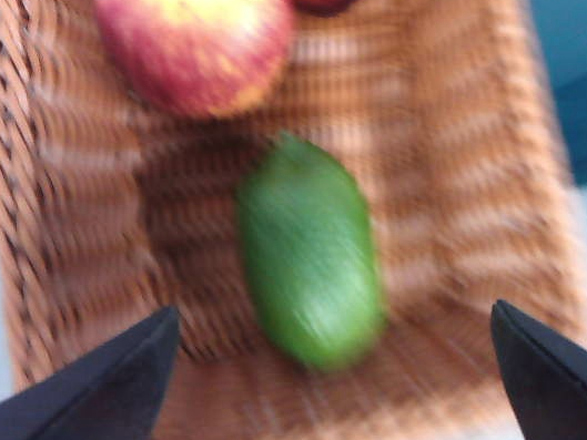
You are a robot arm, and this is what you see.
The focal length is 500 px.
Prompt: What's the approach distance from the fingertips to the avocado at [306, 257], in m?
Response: about 0.048m

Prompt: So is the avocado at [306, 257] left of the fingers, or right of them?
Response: left

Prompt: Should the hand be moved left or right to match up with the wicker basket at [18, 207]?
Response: left

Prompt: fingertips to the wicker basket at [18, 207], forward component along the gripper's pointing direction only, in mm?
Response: about 43mm

